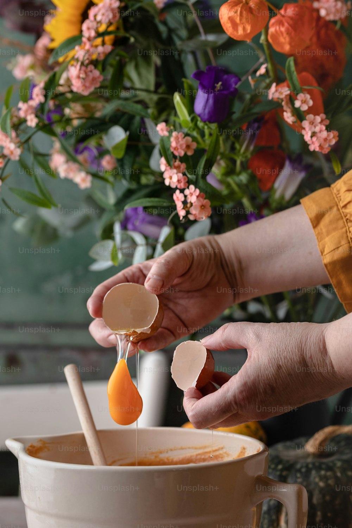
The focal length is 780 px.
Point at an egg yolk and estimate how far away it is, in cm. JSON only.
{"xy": [123, 396], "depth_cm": 59.4}
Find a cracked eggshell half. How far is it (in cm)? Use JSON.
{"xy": [132, 311], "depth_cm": 62.6}
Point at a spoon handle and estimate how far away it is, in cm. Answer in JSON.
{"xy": [84, 414], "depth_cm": 57.8}
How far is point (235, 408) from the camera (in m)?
0.506
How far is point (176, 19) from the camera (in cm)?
73.0
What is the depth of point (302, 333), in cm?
49.7
